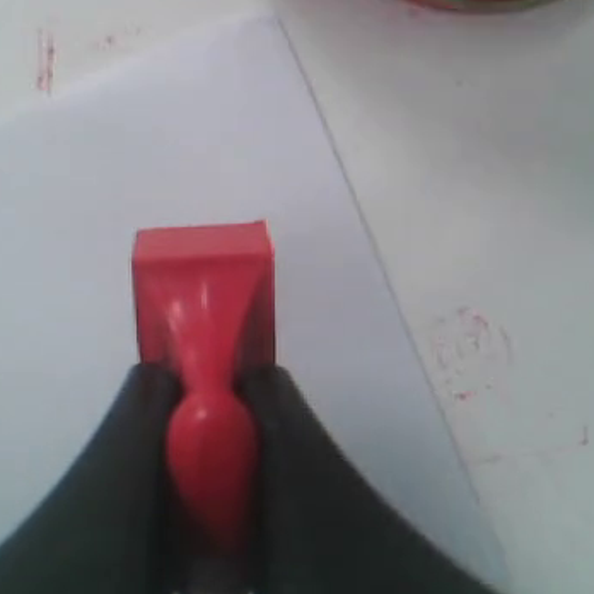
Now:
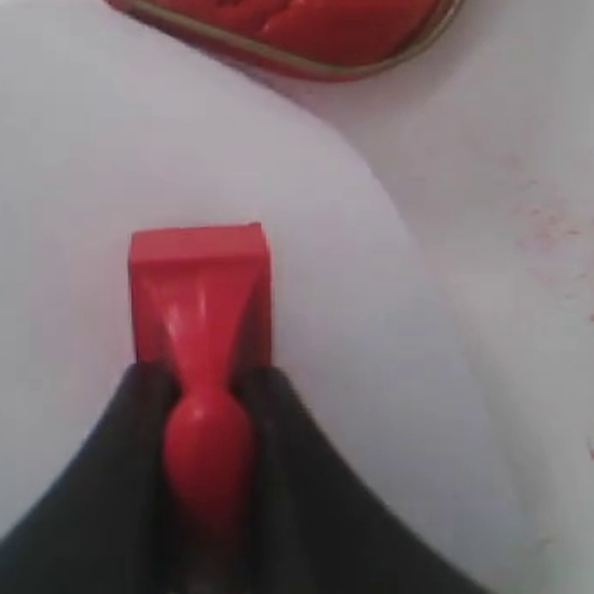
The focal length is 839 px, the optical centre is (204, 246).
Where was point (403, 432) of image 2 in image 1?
[487, 393]
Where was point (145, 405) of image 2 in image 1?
on the gripper
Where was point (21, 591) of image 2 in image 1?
on the gripper
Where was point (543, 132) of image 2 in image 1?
out of view
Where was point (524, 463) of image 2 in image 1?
out of view
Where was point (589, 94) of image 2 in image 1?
out of view
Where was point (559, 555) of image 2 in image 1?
out of view
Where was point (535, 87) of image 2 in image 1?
out of view
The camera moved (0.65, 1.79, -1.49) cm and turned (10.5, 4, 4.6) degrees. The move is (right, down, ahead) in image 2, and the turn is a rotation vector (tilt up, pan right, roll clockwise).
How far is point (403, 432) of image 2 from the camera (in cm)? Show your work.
In image 1: (487, 393)
Lens distortion: small
Corrected for the turn = (487, 393) rotated by (-10.5, -4, -4.6) degrees = (452, 531)
Parallax in y = 531 - 432 = 99 px
Pixels from centre = 531 - 246 = 285 px
Depth = (focal length * move down - pixels from centre * move ahead) / parallax = (839 * 1.79 - 285 * (-1.49)) / 99 = (1501.81 - (-424.65)) / 99 = 1926.46 / 99 = 19.5 cm
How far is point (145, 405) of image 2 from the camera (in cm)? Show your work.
In image 1: it moves with the camera, so can't triangulate
Estimated depth ≈ 11.0 cm
